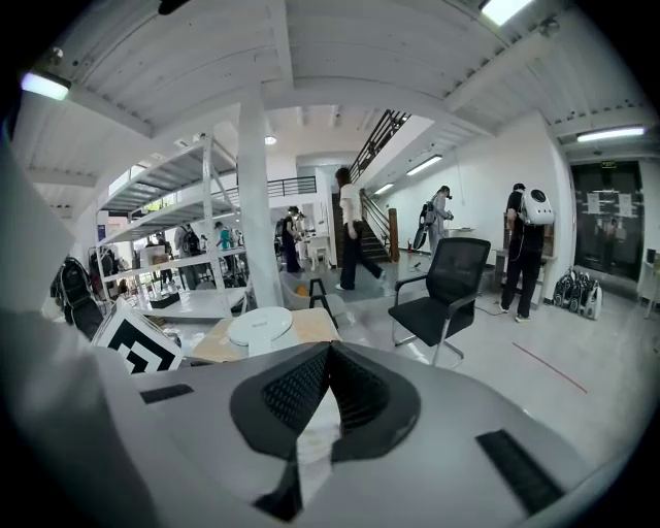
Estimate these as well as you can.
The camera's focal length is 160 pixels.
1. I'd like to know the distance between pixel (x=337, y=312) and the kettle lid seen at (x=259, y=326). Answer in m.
about 1.041 meters
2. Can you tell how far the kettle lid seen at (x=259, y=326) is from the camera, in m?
about 0.266 meters
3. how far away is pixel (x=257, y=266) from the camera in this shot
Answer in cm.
about 139.6 centimeters
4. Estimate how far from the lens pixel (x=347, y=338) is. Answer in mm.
about 1464 millimeters
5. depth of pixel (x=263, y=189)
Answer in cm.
about 135.6 centimeters
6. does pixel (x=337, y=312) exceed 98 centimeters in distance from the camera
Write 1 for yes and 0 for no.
1
